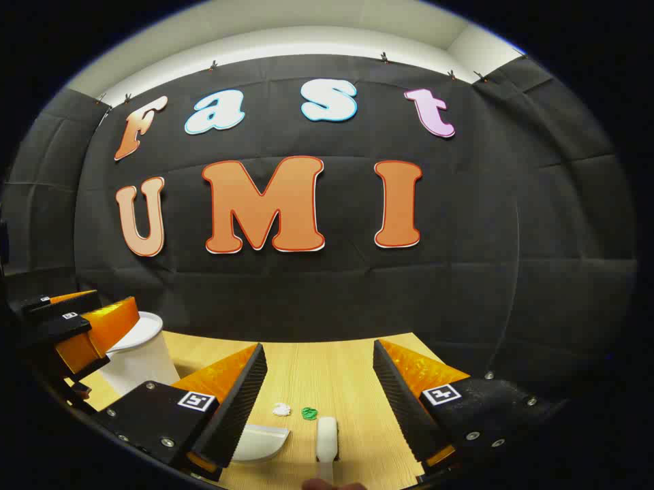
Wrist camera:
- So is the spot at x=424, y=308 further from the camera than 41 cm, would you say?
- Yes.
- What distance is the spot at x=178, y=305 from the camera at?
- 56.7 cm from the camera.
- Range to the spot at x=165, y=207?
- 52.2 cm, roughly.
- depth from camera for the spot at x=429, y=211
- It's 58.7 cm away.
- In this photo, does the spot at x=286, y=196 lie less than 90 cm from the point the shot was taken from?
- Yes.
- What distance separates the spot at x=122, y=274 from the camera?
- The spot at x=122, y=274 sits about 49.7 cm away.
